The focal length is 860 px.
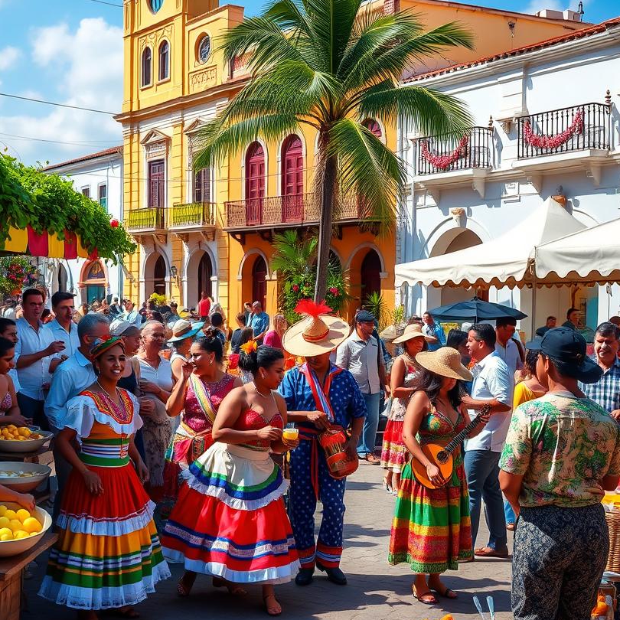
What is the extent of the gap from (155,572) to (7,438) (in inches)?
53.0

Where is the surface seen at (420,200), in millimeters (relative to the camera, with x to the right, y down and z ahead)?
(2711, -2697, 21211)

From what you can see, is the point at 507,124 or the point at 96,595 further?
the point at 507,124

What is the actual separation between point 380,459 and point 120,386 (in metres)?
5.31

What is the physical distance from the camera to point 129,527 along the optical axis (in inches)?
194

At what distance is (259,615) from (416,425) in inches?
60.8

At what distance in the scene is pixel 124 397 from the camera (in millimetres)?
5129

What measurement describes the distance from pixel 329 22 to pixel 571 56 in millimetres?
6179

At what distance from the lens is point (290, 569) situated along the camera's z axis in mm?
5442

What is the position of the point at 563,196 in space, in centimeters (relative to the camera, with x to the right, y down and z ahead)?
(518, -232, 1775)

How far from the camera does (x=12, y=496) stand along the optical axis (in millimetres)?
4214

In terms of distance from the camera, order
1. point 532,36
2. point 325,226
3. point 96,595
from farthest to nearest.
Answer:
point 532,36 > point 325,226 > point 96,595

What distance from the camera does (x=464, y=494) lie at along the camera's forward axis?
19.0 ft

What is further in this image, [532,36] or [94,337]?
[532,36]

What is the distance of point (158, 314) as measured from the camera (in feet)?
43.8

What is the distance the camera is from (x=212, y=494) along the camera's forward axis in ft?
18.0

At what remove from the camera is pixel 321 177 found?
1445cm

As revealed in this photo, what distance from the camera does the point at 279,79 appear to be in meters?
14.1

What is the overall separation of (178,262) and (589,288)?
16131 millimetres

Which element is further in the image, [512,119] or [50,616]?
[512,119]

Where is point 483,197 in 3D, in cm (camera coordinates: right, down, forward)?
(393, -256, 1964)

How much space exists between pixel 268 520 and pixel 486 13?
20.7 meters

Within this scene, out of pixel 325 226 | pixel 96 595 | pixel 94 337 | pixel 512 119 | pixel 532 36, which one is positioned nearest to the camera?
pixel 96 595
